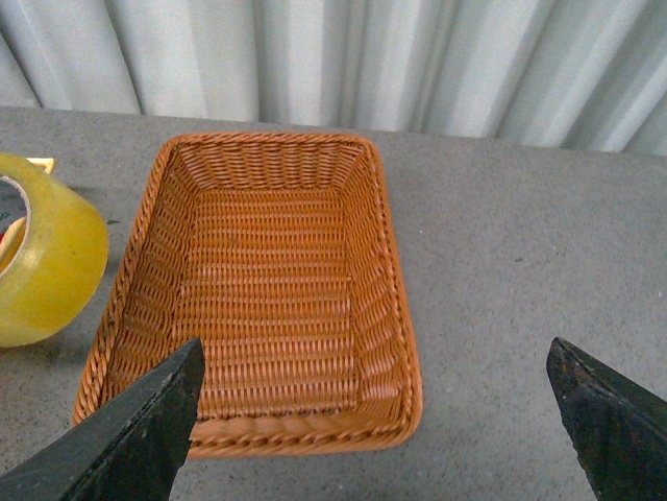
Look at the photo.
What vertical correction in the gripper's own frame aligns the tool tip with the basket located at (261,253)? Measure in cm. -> It's 14.7 cm down in the gripper's frame.
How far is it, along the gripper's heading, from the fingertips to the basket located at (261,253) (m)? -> 0.304 m ahead.
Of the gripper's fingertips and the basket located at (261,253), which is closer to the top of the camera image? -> The basket located at (261,253) is closer to the top edge than the gripper's fingertips.
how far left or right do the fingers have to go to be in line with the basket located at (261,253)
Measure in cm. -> About 8.6 cm to the left, I think.
